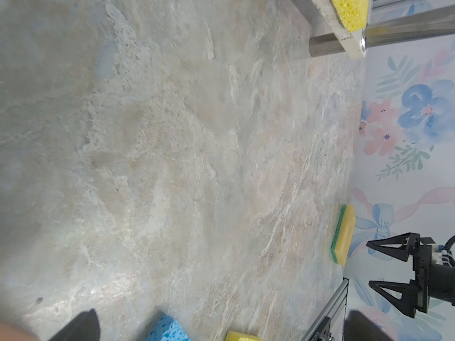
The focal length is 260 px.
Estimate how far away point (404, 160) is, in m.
0.670
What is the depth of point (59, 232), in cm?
12.9
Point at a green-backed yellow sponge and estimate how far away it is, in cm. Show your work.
Pixel: (346, 220)
Opposite edges: (336, 262), (351, 204)
Size in pixels = sqrt((351 - 336)^2 + (262 - 204)^2) = 60 px
Physical size ≈ 12.9 cm
Depth = focal length * physical size / size in pixels = 260 * 12.9 / 60 = 55.9 cm
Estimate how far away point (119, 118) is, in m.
0.147
